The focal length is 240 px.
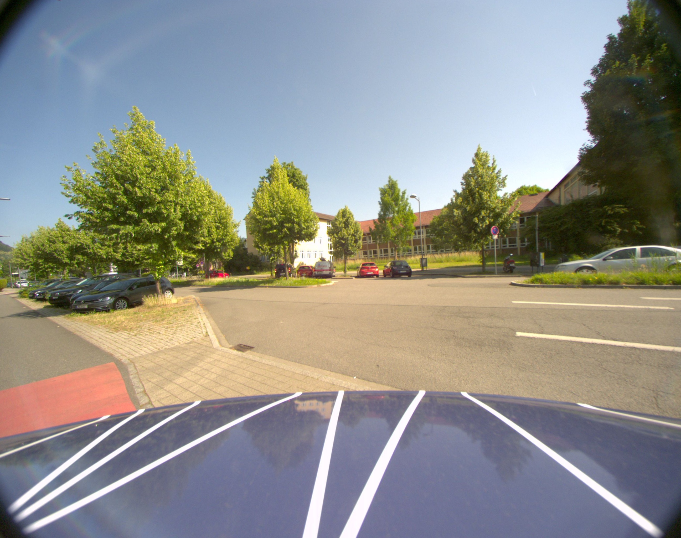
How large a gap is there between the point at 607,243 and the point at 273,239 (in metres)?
28.9

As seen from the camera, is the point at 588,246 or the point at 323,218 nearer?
the point at 588,246

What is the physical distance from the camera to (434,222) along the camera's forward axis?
124ft

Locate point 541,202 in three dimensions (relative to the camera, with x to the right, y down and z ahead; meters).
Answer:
(38.52, -13.25, 46.09)

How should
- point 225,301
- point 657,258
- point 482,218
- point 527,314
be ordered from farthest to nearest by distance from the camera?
1. point 482,218
2. point 225,301
3. point 657,258
4. point 527,314

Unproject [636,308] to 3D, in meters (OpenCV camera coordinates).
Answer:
(7.33, 0.91, 5.95)

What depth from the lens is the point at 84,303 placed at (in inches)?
397

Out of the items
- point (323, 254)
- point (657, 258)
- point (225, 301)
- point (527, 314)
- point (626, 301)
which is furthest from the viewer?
point (323, 254)

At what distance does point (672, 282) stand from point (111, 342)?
16351mm

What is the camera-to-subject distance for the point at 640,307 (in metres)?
6.00

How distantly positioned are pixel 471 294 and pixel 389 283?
615 cm

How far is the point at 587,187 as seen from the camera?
2983cm

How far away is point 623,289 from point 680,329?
4383 millimetres

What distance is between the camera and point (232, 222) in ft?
81.3

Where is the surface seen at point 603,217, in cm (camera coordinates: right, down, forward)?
(2427, -499, 2219)

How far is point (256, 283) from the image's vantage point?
61.0ft

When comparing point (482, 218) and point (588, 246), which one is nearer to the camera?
point (482, 218)

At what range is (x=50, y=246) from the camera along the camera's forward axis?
21858 mm

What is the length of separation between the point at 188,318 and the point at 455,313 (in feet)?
28.2

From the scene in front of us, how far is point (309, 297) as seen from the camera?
1165cm

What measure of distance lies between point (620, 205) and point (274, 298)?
30416 mm

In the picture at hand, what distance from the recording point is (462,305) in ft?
24.7

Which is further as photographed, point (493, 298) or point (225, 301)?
point (225, 301)
